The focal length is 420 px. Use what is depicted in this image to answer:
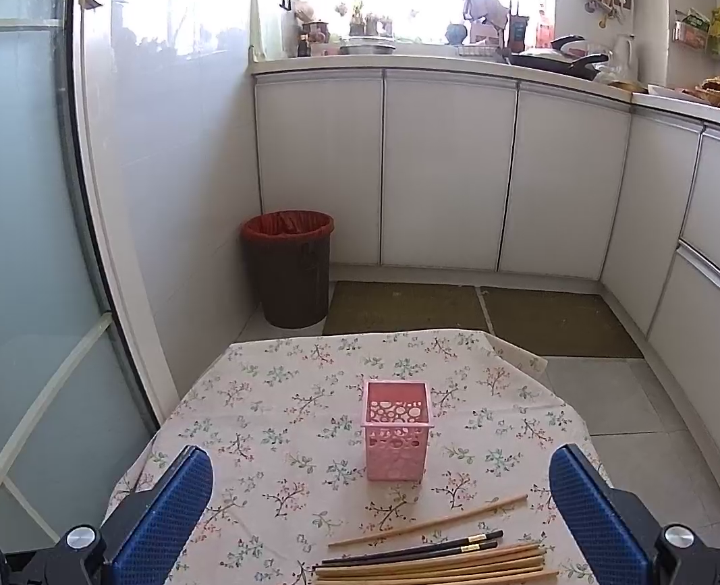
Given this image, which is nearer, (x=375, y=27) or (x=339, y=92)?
(x=339, y=92)

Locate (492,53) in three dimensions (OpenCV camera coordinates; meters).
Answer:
(0.495, -0.949, 1.379)

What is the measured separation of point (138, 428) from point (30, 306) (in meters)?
0.27

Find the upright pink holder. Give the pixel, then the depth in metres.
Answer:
(397, 430), 0.418 metres

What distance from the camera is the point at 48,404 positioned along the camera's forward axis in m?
0.34

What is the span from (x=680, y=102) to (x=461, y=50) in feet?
3.10

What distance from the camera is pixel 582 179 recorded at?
1.18m

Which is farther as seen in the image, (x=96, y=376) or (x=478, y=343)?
(x=478, y=343)

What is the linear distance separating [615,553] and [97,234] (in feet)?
1.71

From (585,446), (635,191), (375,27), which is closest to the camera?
(585,446)

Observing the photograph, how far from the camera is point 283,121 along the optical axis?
1212mm

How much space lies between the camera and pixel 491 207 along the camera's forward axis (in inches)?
50.31

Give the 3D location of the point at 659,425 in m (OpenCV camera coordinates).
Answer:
(0.764, 0.321, 0.820)

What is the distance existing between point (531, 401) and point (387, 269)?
2.978 feet

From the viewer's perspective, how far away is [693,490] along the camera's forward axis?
2.062 feet

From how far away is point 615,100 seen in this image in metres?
1.04

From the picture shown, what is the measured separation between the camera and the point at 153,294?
2.457 feet

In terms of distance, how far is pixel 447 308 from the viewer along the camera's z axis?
52.20 inches
